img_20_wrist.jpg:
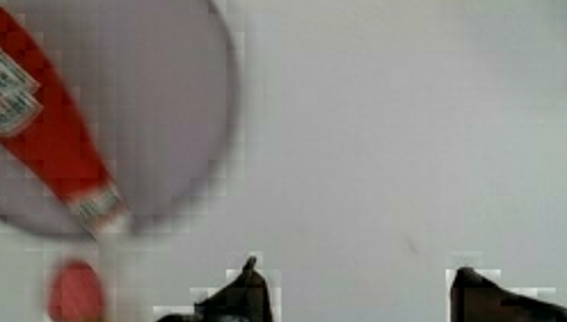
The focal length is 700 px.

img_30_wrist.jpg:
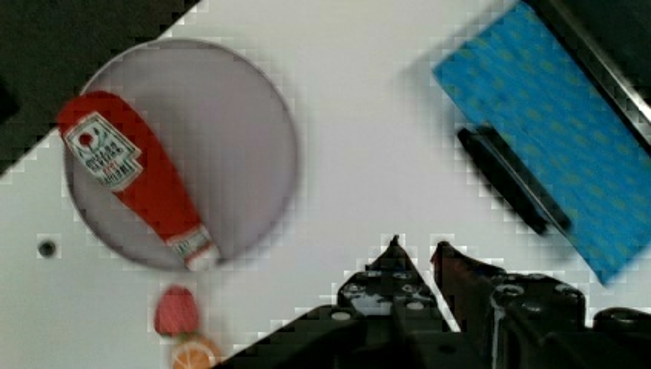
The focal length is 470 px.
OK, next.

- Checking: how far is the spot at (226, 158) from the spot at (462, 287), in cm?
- about 30.8 cm
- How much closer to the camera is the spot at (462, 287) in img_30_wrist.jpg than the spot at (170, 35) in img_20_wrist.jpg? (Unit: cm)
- 30.2 cm
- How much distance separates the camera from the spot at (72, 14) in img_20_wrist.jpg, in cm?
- about 43.1 cm
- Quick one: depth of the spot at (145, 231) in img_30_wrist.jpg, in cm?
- about 40.5 cm
